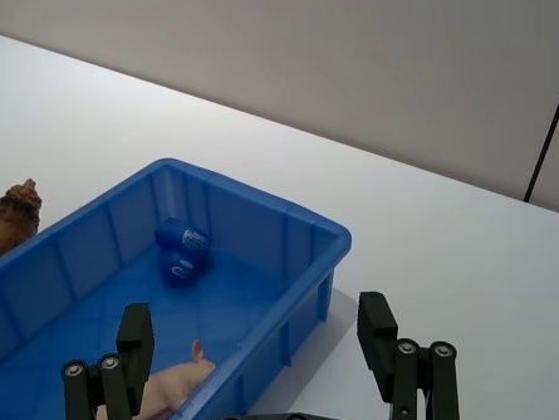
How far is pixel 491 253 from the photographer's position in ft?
1.413

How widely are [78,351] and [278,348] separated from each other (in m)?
0.142

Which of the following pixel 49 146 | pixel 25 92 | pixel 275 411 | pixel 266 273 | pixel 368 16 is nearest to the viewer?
pixel 275 411

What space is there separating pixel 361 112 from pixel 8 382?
421 mm

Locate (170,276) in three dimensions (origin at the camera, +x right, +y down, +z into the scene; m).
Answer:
(-0.085, 0.051, 0.382)

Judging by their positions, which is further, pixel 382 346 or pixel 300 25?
pixel 300 25

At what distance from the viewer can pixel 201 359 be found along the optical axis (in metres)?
0.322

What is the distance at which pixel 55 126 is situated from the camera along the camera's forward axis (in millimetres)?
606

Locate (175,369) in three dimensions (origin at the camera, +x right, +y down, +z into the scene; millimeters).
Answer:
(-64, 98, 304)

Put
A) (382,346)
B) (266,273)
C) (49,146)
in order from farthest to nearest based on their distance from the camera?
(49,146) → (266,273) → (382,346)

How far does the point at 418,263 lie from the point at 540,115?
0.174m

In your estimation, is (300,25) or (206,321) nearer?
(206,321)

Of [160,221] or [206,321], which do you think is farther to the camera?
[160,221]

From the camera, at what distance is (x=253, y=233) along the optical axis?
38.7 cm

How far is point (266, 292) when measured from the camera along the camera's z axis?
0.388 m

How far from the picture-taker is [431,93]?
1.629ft

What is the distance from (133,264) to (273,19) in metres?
0.322

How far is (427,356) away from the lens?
0.506 ft

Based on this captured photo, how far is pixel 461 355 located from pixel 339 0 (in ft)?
1.148

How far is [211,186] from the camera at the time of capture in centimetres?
38.7

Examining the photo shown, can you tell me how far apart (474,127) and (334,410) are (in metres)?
0.310

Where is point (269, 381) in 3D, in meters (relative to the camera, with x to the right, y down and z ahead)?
(-0.007, 0.110, 0.322)

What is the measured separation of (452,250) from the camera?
1.421 feet
